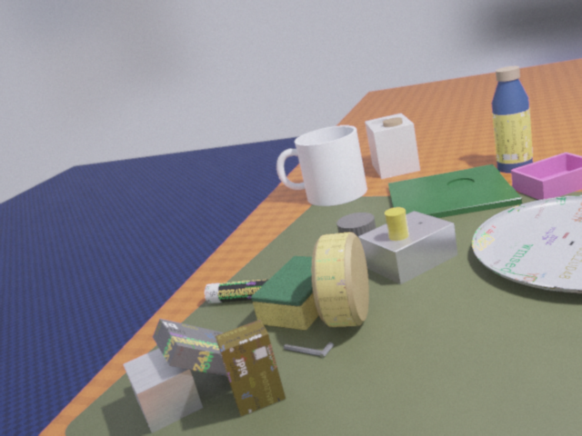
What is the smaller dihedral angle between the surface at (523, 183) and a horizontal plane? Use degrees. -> About 90 deg.
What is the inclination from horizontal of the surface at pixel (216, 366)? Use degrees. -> About 90 deg.
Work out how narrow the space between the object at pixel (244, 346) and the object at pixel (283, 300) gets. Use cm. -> About 7 cm.
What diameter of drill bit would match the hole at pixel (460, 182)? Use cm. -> About 4 cm.
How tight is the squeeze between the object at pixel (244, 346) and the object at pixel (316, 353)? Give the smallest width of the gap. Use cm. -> About 4 cm.
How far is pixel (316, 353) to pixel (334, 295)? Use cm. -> About 5 cm.
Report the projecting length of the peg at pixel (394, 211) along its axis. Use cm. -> About 3 cm.
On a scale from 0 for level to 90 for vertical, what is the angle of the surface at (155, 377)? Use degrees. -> About 0 deg.
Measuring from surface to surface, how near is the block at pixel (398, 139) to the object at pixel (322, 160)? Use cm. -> About 3 cm.
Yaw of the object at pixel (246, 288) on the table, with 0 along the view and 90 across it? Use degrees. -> About 72 deg.
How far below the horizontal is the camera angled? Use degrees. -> About 21 deg.
